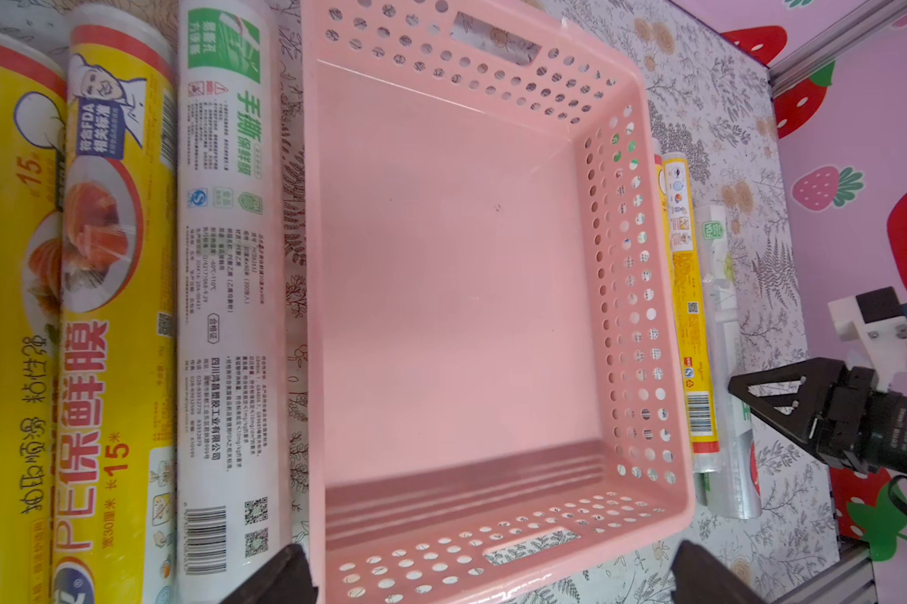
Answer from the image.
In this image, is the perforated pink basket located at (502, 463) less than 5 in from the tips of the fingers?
no
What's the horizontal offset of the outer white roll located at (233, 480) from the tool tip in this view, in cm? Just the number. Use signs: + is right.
-12.4
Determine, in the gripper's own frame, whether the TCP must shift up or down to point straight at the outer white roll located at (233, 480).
down
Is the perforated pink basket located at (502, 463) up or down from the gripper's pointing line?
down
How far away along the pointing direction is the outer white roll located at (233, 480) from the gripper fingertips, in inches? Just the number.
2.8
